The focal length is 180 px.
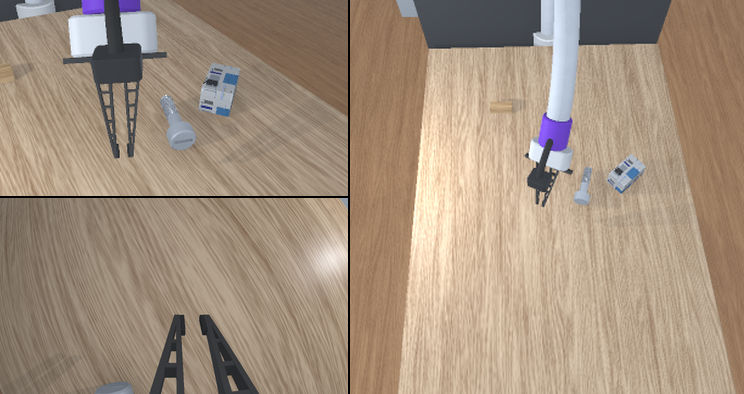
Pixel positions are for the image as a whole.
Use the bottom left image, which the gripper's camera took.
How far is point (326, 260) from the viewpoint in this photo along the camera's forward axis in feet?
0.520

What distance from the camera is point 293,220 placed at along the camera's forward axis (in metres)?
0.168

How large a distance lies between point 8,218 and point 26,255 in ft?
0.494

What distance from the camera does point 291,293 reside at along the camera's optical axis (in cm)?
16.1

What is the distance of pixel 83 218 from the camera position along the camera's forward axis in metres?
0.196

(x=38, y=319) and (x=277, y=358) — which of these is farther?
(x=38, y=319)

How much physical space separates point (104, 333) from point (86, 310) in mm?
34

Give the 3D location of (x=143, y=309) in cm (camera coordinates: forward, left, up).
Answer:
(17.5, 3.0, -1.3)

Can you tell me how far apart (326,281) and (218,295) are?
0.461 feet

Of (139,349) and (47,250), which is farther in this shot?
(47,250)

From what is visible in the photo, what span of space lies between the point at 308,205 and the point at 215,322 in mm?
202

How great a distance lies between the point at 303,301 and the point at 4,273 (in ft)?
1.444

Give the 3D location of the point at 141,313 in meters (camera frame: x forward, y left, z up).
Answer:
(0.175, 0.033, -0.017)

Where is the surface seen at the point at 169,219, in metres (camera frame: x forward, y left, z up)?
(0.183, 0.005, 0.084)

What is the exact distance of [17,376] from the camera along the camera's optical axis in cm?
18.5

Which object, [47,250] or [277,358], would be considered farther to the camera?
[47,250]

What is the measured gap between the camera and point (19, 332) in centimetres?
19.1

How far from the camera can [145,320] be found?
0.569 feet

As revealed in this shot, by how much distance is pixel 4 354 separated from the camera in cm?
19.2

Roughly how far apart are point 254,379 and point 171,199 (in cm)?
21.7

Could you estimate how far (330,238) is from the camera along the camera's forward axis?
16.0 centimetres
